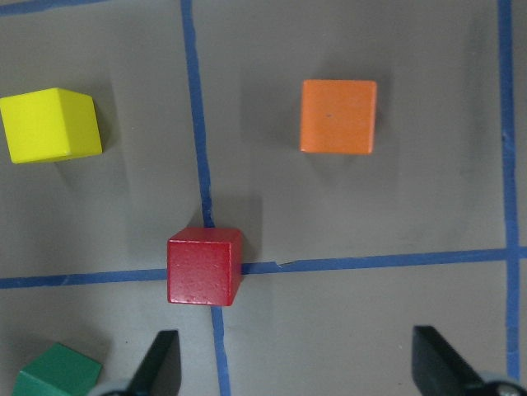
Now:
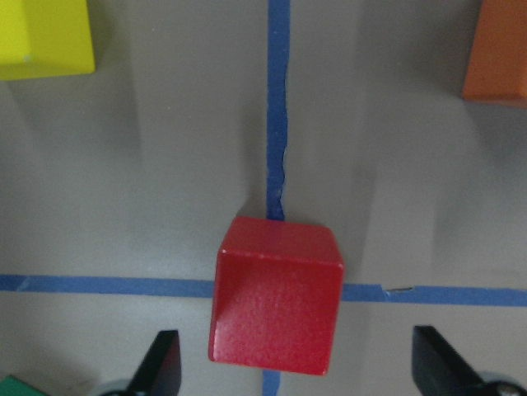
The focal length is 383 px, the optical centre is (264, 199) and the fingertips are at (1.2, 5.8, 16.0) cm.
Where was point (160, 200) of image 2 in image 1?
[143, 222]
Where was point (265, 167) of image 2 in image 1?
[200, 197]
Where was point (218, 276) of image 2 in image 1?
[169, 254]
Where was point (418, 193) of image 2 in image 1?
[288, 205]
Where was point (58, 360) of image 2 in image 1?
[87, 328]
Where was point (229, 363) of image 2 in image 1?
[179, 302]
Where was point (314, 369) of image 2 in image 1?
[225, 302]
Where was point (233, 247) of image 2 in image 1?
[175, 238]
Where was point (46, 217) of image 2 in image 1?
[78, 238]
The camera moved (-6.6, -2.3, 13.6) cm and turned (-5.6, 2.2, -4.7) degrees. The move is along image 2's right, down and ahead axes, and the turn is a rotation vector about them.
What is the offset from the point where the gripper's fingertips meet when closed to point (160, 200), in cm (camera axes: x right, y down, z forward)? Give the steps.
In image 1: (143, 222)
Lens distortion: small
With the camera's turn undone = (143, 222) rotated by (5.6, -2.2, 4.7) degrees = (127, 174)
Disparity in x = 127 − 160 = -33 px
Pixels from centre = 127 − 264 = -137 px
Depth = (focal length × move right − pixels from centre × move ahead) ÷ disparity = (383 × (-6.6) − (-137) × 13.6) ÷ (-33) = (-2527.8 − (-1863.2)) ÷ (-33) = -664.6 ÷ (-33) = 20.1 cm
Right of the camera = (x − centre x) × depth ÷ focal length = (160 − 264) × 20.1 ÷ 383 = -5.5 cm
Down from the camera = (y − centre y) × depth ÷ focal length = (200 − 199) × 20.1 ÷ 383 = 0.1 cm
From the fingertips = (right, down, depth) − fingertips = (-5.5, 0.1, 20.1) − (1.2, 5.8, 16.0) = (-6.7, -5.7, 4.1) cm
Between the fingers? no
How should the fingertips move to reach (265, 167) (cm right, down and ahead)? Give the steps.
In image 1: (200, 197)
Lens distortion: small
With the camera's turn undone = (200, 197) rotated by (5.6, -2.2, 4.7) degrees = (186, 153)
Disparity in x = 186 − 265 = -79 px
Pixels from centre = 186 − 264 = -78 px
Depth = (focal length × move right − pixels from centre × move ahead) ÷ disparity = (383 × (-6.6) − (-78) × 13.6) ÷ (-79) = (-2527.8 − (-1060.8)) ÷ (-79) = -1467 ÷ (-79) = 18.6 cm
Right of the camera = (x − centre x) × depth ÷ focal length = (265 − 264) × 18.6 ÷ 383 = 0.0 cm
Down from the camera = (y − centre y) × depth ÷ focal length = (167 − 199) × 18.6 ÷ 383 = -1.6 cm
From the fingertips = (right, down, depth) − fingertips = (0.0, -1.6, 18.6) − (1.2, 5.8, 16.0) = (-1.2, -7.4, 2.6) cm
Between the fingers? no
